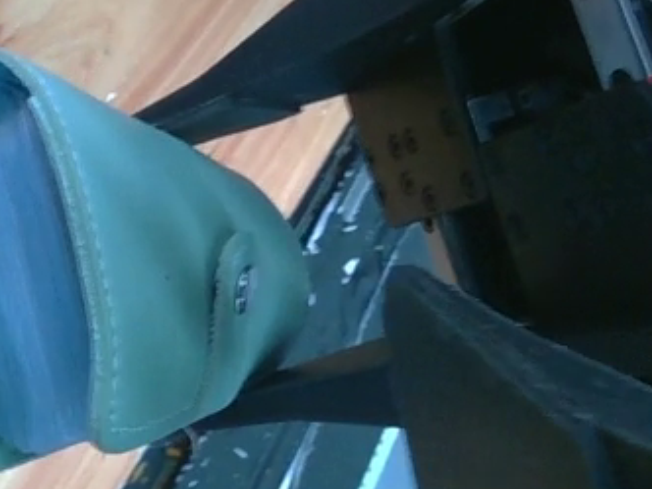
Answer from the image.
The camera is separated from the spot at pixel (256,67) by 18.2 centimeters.
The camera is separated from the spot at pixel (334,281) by 56.2 centimeters.
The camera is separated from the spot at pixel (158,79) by 48.2 centimeters.
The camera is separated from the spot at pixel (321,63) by 18.3 centimeters.
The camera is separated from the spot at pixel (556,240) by 17.8 centimeters.
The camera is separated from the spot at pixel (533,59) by 18.6 centimeters.
